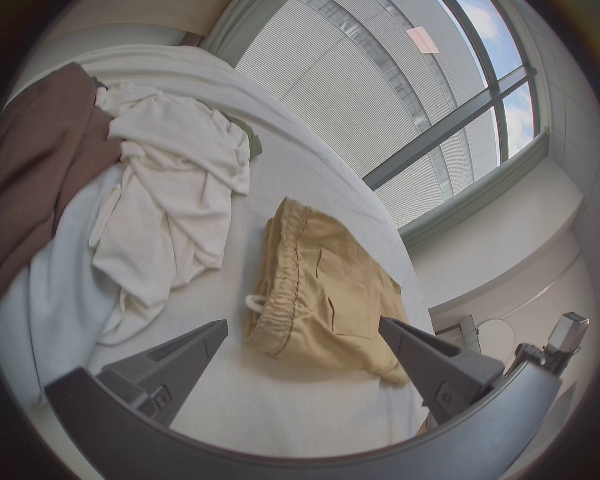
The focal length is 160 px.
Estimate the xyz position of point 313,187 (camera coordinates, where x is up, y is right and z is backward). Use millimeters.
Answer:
(132, 33, -388)

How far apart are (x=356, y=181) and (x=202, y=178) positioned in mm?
920

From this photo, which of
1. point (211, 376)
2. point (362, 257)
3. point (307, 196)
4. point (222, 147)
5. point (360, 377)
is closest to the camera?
point (211, 376)

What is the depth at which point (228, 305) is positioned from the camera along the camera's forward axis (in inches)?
5.39

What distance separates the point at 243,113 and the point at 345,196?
0.405 metres

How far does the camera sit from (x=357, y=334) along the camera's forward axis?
7.08 inches

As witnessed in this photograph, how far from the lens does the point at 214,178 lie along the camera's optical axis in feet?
0.489

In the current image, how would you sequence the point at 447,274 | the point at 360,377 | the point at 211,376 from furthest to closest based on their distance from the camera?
the point at 447,274 > the point at 360,377 > the point at 211,376

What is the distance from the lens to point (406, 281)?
0.634 metres

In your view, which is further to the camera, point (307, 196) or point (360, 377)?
point (307, 196)

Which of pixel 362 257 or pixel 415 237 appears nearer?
pixel 362 257

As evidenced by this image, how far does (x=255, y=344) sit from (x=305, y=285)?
0.235 ft

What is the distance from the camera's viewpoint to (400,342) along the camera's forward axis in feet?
0.221

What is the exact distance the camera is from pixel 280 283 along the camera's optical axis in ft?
0.447

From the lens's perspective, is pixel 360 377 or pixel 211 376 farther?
pixel 360 377

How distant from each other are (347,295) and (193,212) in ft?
0.714

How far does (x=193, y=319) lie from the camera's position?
0.110 m

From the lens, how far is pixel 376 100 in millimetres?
845

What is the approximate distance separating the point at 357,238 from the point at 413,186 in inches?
52.10

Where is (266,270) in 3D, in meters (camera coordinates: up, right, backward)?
(-0.031, -0.035, -0.161)

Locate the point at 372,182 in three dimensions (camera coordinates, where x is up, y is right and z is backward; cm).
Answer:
(50.4, 62.7, -127.7)

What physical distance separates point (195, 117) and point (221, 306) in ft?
0.724

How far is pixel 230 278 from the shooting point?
15.1 cm
